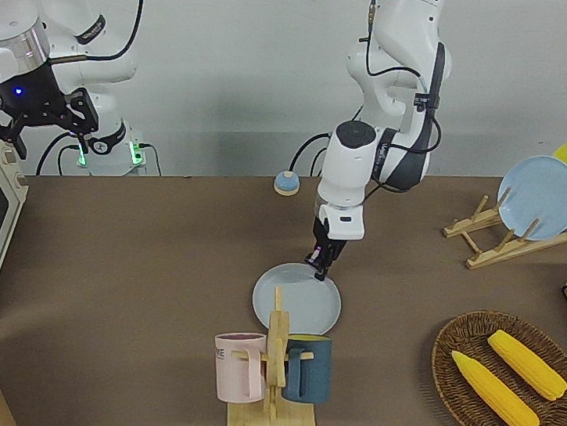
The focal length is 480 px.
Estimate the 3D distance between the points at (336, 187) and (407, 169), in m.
0.134
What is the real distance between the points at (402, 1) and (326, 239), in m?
0.429
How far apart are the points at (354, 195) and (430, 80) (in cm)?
23.5
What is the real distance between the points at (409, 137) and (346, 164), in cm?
14.5
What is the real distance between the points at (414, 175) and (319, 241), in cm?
21.7
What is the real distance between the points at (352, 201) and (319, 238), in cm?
11.3
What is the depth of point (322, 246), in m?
0.960
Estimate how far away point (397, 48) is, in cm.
83.7
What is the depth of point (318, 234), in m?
0.952
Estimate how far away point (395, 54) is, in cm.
84.8
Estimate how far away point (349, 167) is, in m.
0.822
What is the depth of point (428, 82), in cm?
83.6
